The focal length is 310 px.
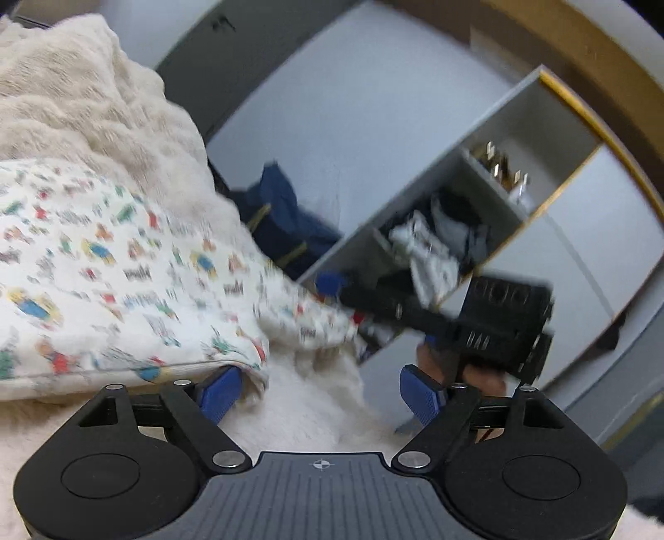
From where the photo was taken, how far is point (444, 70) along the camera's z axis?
5.064 ft

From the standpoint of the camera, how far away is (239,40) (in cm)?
152.5

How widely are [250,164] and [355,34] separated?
1.305m

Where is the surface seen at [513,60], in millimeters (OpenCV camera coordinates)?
(1304, -1615, 1368)

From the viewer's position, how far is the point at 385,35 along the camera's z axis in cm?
164.2

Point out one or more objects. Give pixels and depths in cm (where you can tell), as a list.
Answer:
- dark blue bag [286, 224]: 136.7 cm
- fluffy cream blanket [75, 108]

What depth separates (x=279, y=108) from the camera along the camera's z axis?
6.398 ft

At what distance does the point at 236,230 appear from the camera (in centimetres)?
45.4

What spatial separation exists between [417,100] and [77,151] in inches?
76.59

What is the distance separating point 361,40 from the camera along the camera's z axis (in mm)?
1704

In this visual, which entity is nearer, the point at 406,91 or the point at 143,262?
the point at 143,262

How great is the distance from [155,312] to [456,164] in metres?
1.470

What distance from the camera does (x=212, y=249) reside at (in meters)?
0.305

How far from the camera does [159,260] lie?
23.6 centimetres

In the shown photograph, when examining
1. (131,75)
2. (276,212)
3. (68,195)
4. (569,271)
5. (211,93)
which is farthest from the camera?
(211,93)

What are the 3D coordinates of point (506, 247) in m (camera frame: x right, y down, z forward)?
(0.696, -0.186, 1.033)

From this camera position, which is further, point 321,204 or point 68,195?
point 321,204

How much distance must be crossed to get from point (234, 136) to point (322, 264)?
1.502 m
